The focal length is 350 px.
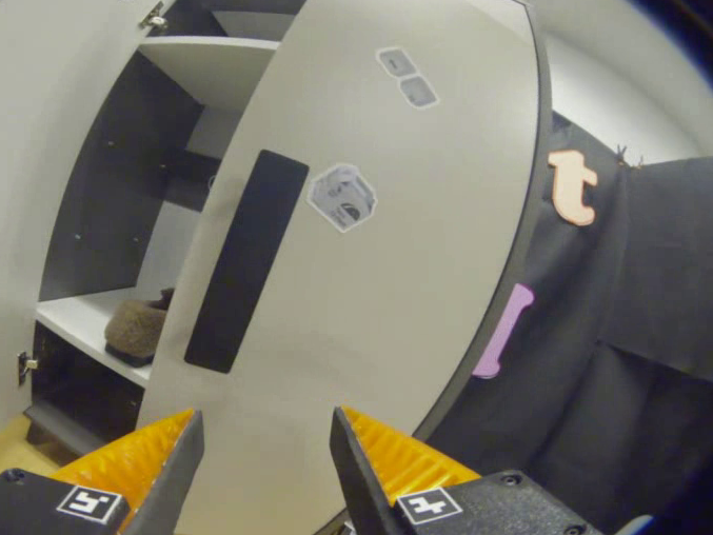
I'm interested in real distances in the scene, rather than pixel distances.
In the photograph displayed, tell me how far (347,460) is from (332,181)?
0.565 feet

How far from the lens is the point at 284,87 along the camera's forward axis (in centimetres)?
18.7

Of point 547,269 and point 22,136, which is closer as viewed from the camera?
point 22,136

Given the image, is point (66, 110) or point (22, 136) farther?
point (66, 110)

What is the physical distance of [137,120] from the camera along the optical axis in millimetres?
384

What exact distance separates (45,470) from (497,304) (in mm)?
684

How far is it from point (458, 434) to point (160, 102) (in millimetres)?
1160

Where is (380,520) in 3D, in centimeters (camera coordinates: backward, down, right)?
(-6.5, 7.4, 1.3)

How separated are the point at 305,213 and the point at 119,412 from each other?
524 mm

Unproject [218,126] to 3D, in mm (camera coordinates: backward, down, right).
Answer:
(-569, -321, -251)

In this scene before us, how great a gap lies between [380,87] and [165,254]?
54.7 centimetres

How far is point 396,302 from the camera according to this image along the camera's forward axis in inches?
9.02

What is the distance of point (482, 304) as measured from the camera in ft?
0.829

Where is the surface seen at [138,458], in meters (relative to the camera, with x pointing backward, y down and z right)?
(-0.078, 0.074, -0.068)

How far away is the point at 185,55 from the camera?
328 mm

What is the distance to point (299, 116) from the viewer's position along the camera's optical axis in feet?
0.631

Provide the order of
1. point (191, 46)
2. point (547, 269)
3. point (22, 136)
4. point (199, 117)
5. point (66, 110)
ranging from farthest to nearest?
point (547, 269) → point (199, 117) → point (191, 46) → point (66, 110) → point (22, 136)

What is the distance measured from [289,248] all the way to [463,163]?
146 mm

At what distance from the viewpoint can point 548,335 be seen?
0.839 meters

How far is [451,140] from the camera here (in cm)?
22.5

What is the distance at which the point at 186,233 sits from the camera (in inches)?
22.66

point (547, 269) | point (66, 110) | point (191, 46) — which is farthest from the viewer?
point (547, 269)
